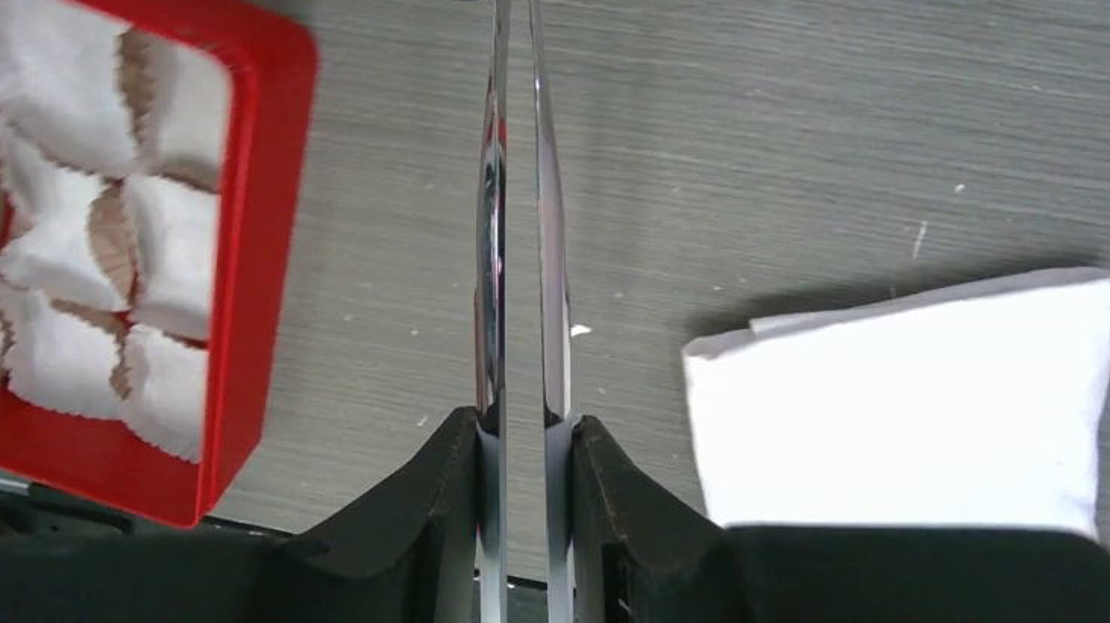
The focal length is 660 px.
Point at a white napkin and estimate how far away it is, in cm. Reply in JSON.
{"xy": [904, 411], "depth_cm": 29.7}
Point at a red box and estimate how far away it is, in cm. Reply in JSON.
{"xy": [78, 453], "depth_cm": 35.3}
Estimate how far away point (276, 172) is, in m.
0.26
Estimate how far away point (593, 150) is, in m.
0.27
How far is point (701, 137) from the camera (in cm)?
26.6
